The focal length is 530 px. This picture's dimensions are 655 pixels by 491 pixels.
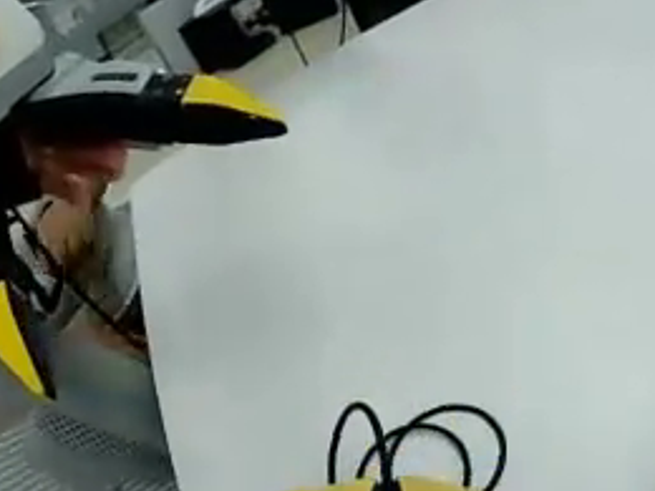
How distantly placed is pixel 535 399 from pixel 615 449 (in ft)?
0.12

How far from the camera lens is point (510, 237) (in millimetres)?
235

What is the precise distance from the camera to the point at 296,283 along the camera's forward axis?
0.28 meters

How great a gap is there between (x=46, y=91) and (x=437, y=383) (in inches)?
8.54

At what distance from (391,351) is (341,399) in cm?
2.9

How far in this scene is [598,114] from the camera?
270 millimetres

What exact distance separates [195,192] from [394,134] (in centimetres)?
18.0

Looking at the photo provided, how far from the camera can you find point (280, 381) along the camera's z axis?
23.7cm

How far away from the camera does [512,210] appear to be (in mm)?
249

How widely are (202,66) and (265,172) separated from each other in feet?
11.63

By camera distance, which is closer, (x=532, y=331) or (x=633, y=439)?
(x=633, y=439)

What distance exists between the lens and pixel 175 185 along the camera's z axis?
47.1cm

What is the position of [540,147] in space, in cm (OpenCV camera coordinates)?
(11.7, -5.4, 27.4)

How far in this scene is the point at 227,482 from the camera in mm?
207

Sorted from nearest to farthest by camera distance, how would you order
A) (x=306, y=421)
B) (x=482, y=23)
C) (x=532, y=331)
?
1. (x=532, y=331)
2. (x=306, y=421)
3. (x=482, y=23)

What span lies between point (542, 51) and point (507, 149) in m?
0.13

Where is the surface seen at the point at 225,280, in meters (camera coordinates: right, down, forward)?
(-0.062, 0.021, 0.319)

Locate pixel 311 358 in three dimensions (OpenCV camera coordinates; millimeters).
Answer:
(-8, 52, 239)

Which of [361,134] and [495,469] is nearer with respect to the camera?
[495,469]

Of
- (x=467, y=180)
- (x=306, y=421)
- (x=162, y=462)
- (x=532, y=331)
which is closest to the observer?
(x=532, y=331)

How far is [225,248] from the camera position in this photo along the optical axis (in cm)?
34.7

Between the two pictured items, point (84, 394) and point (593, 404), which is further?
point (84, 394)

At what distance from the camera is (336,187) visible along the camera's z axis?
337 millimetres
